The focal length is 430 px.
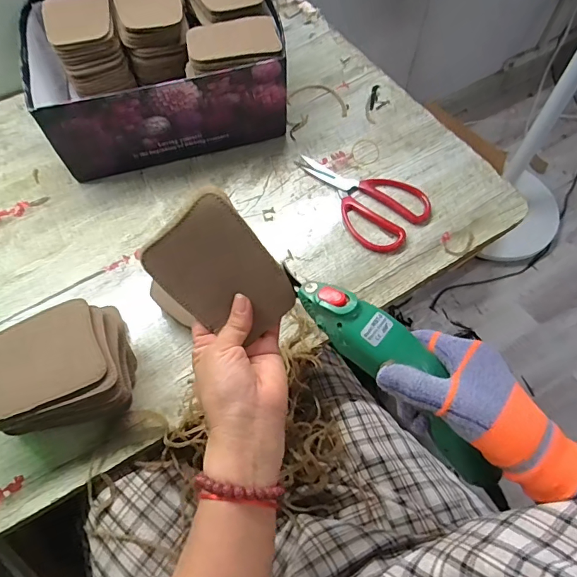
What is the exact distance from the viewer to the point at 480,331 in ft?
3.466

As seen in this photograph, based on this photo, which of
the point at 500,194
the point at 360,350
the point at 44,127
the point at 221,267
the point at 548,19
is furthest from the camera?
the point at 548,19

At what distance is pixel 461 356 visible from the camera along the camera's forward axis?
1.042ft

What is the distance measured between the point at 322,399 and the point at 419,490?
0.141m

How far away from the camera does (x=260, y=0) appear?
0.593 m

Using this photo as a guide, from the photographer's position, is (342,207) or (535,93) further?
(535,93)

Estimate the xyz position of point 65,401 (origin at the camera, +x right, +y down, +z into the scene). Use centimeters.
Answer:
(-20.2, 10.2, 39.1)

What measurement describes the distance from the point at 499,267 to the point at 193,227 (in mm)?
1009

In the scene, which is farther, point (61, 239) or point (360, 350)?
point (61, 239)

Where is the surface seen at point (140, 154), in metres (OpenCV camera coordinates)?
(-0.201, -0.181, 0.587)

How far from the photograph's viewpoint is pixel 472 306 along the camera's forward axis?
3.616 feet

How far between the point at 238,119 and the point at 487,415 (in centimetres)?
47.7

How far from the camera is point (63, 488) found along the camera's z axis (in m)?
0.408

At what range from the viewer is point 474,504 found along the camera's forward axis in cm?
45.4

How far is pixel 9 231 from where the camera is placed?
0.564m

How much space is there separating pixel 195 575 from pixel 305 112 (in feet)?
1.976

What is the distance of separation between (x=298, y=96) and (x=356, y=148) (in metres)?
0.141

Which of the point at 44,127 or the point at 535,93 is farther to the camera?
the point at 535,93

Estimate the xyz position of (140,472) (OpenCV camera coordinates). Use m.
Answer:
(-0.146, 0.182, 0.427)

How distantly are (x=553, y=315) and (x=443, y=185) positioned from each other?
28.28 inches

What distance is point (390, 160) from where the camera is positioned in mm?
610

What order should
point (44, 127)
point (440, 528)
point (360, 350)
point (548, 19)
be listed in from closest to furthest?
point (360, 350) → point (440, 528) → point (44, 127) → point (548, 19)

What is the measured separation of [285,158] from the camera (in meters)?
0.619
